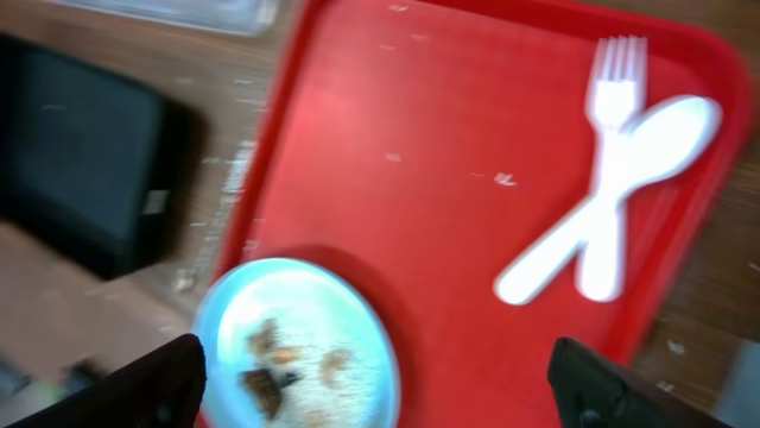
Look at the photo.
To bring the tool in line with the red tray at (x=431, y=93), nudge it right.
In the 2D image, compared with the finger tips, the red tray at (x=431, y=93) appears higher.
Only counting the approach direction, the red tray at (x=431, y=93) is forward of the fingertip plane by 9 inches.
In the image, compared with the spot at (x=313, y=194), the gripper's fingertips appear lower.
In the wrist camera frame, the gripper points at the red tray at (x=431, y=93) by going up.
